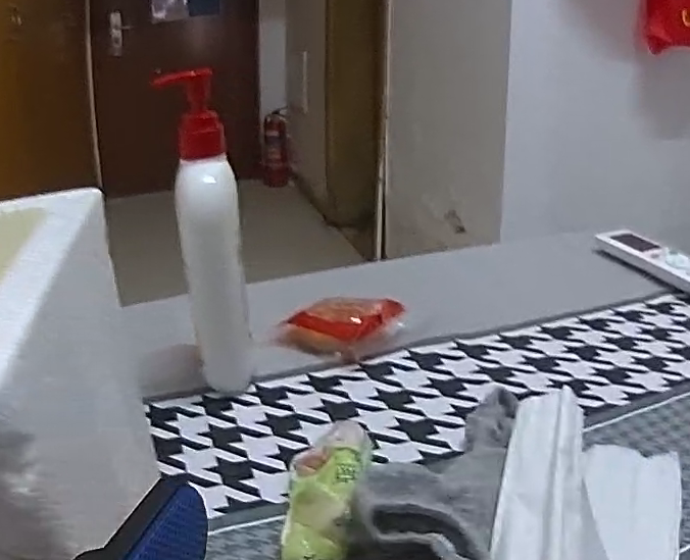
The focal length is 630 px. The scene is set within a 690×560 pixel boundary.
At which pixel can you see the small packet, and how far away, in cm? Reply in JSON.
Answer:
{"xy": [323, 498], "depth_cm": 26.2}

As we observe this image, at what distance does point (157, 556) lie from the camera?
0.094 metres

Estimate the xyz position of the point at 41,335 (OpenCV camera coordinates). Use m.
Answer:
(-0.080, 0.013, 0.150)

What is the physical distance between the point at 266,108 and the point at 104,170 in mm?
1085

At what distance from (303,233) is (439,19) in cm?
150.1

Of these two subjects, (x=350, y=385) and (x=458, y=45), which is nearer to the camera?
(x=350, y=385)

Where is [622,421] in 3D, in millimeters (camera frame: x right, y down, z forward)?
(165, 86, 345)

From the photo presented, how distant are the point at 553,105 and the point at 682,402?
3.912ft

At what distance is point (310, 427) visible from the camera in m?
0.366

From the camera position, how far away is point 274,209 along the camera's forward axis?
3.351 meters

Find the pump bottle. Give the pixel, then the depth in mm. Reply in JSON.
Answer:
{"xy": [215, 253], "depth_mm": 366}

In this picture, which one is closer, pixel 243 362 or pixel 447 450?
pixel 447 450

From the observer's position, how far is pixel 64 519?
138 mm

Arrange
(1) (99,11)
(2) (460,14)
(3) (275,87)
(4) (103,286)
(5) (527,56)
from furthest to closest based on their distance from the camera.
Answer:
(3) (275,87) → (1) (99,11) → (2) (460,14) → (5) (527,56) → (4) (103,286)

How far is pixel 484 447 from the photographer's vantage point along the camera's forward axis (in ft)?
0.992

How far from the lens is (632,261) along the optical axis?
0.551m

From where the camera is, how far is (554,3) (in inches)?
51.38

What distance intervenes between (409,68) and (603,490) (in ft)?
5.886

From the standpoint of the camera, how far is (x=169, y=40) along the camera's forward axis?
350.6 cm
